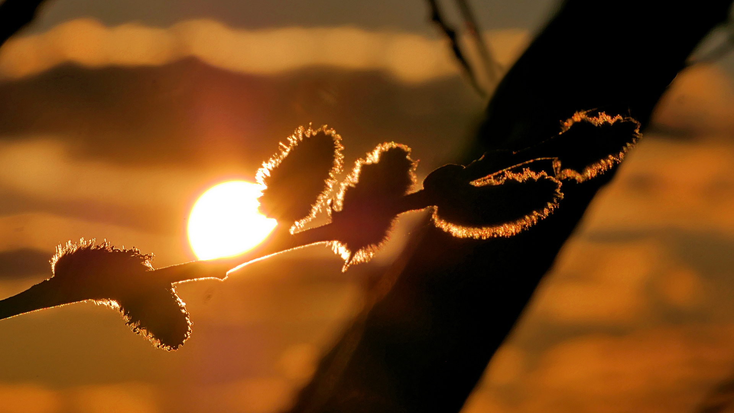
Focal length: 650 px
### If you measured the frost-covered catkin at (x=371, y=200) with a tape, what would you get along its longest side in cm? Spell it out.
Three centimetres.

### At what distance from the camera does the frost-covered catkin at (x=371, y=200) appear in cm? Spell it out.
Fifteen centimetres.

